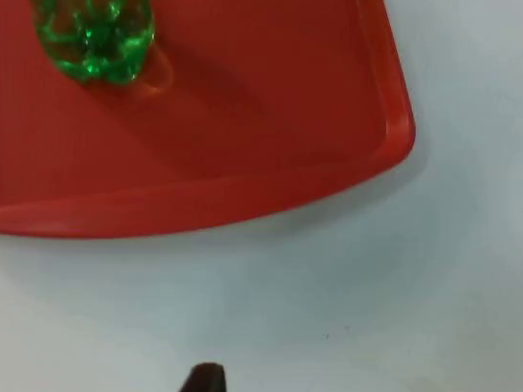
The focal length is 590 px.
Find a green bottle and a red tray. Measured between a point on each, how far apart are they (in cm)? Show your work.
Green bottle: at (94, 36), depth ≈ 30.1 cm
Red tray: at (283, 110), depth ≈ 32.8 cm
Difference in the image plane ≈ 10.2 cm
Depth difference = 32.8 - 30.1 = 2.7 cm
Distance = sqrt(difference in the image plane^2 + depth difference^2) = sqrt(10.2^2 + 2.7^2) = 10.6 cm
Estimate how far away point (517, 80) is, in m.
0.339
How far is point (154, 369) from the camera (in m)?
0.286
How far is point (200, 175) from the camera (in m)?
0.316
